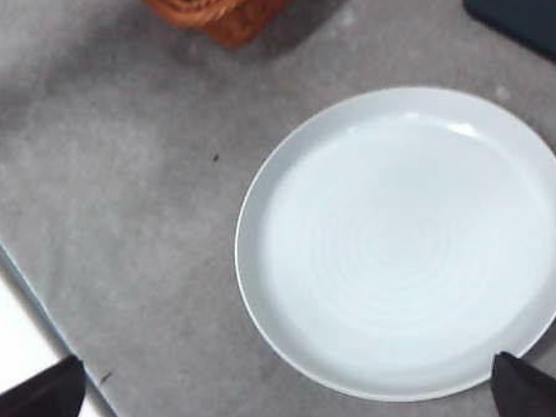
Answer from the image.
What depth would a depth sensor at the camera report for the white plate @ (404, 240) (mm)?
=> The depth is 321 mm.
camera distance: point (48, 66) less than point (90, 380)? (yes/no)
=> No.
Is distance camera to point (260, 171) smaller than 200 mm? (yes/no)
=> No.
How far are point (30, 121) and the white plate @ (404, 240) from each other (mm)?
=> About 320 mm, straight-line.
